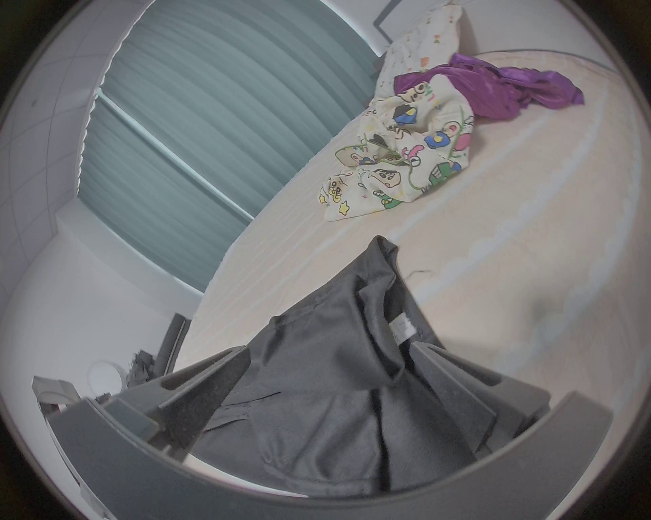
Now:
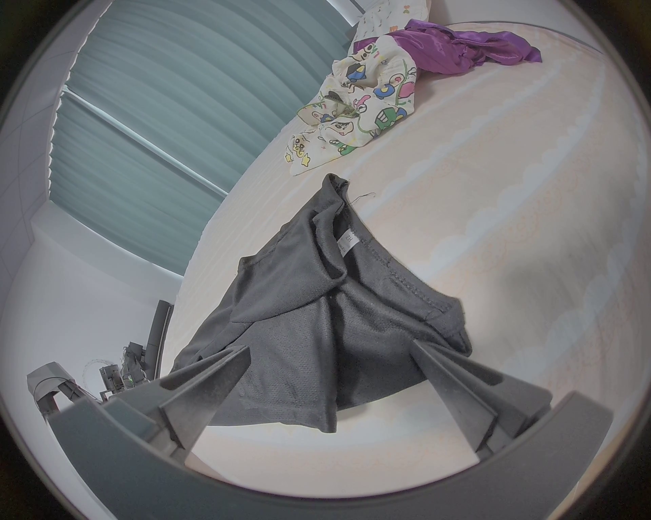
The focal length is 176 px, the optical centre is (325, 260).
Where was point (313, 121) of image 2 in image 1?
[351, 162]
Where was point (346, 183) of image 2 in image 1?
[396, 249]
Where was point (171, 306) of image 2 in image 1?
[187, 321]
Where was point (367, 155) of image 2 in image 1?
[418, 216]
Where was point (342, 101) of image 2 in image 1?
[387, 146]
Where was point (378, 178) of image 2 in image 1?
[436, 252]
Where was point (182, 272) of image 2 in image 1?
[202, 289]
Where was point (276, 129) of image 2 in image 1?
[304, 157]
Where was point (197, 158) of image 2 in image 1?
[225, 181]
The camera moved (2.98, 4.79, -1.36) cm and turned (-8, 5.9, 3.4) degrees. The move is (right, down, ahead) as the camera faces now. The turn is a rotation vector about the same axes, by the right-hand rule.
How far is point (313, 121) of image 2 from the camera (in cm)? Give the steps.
In image 1: (351, 162)
Lens distortion: too large to triangulate
Depth by eye ≈ 28.4 cm
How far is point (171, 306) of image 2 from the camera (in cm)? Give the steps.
In image 1: (187, 321)
Lens distortion: too large to triangulate
Depth by eye ≈ 176.4 cm
